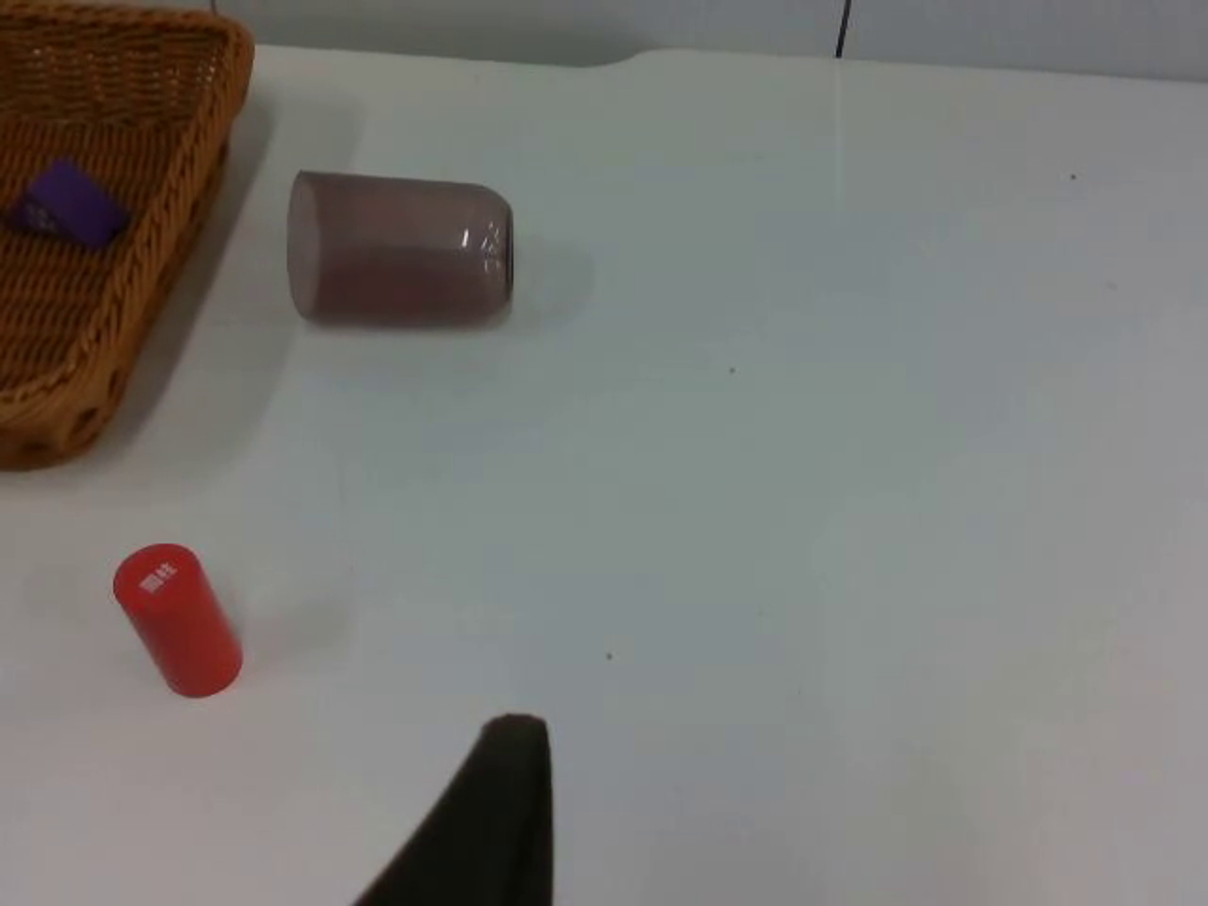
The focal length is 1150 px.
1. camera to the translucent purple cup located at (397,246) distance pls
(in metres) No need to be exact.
Approx. 0.52 m.
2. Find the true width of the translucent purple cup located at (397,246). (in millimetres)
Approx. 101 mm.
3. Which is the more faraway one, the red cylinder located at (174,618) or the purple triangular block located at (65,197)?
The purple triangular block.
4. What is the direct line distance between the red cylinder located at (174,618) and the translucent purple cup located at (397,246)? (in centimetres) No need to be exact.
Approx. 21 cm.
